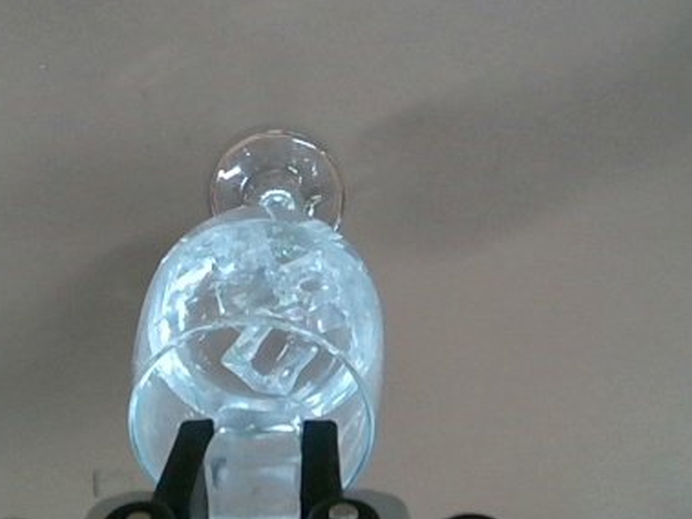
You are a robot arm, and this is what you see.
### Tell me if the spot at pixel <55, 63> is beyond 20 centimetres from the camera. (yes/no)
Yes

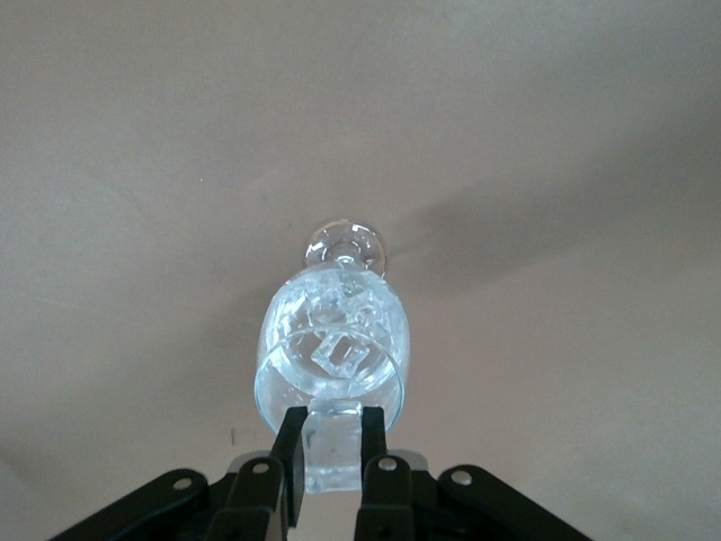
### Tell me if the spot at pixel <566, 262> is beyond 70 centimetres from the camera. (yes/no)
No

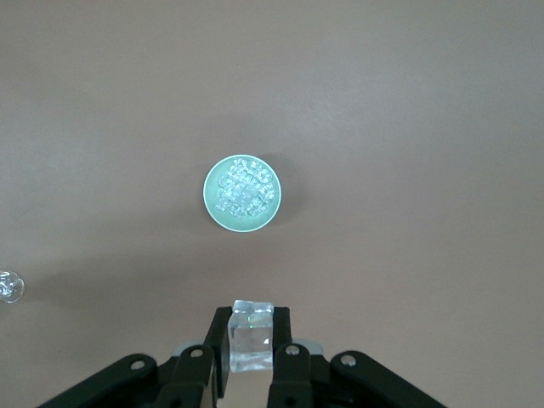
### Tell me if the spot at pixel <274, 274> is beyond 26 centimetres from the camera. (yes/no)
Yes

